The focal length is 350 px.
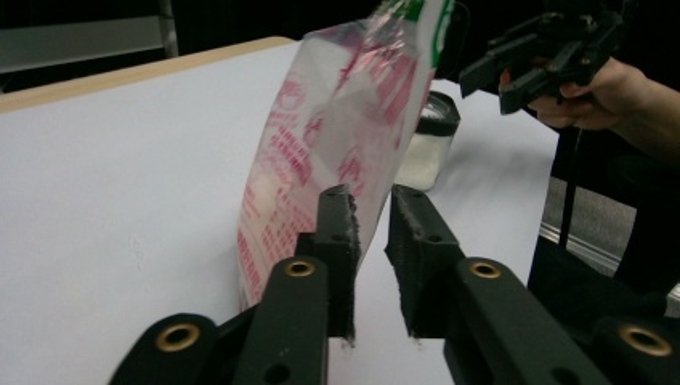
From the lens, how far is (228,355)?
59 mm

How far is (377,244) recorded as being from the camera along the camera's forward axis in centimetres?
29.2

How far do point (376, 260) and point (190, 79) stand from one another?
392 mm

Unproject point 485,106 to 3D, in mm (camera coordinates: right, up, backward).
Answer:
(238, 141, -571)

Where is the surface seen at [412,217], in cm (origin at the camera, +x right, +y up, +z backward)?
(1.8, -0.6, -8.8)

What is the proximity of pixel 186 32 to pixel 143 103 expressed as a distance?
215.8cm

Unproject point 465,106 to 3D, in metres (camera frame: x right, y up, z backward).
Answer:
(0.202, 0.138, -0.559)

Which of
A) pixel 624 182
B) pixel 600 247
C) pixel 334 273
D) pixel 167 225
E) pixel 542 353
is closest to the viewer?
pixel 542 353

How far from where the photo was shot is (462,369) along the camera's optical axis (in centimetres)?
6.8

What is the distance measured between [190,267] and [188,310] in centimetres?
3.6

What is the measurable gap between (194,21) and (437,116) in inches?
94.55

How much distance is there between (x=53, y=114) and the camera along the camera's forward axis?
14.82 inches

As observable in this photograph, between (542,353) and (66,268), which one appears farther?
(66,268)

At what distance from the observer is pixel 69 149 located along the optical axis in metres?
0.333

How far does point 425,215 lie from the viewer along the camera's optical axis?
0.089 metres

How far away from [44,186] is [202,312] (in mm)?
191

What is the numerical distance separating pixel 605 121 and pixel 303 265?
0.403m

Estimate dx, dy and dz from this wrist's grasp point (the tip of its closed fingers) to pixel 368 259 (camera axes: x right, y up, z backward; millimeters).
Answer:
(12, -45, -164)

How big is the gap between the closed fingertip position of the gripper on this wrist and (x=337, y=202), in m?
0.020

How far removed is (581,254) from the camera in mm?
1247

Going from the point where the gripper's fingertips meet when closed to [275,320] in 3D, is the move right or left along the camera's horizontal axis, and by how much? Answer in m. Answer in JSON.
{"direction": "left", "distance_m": 0.020}

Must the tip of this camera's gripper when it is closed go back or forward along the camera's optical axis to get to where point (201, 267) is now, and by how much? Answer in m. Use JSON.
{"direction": "forward", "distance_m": 0.136}

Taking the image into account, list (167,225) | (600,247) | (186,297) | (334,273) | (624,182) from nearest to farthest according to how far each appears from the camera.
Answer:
(334,273), (186,297), (167,225), (624,182), (600,247)

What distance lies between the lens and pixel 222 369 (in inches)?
2.24

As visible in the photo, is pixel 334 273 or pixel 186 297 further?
pixel 186 297

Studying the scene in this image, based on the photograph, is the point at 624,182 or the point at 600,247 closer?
the point at 624,182

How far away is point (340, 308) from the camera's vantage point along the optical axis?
78 millimetres
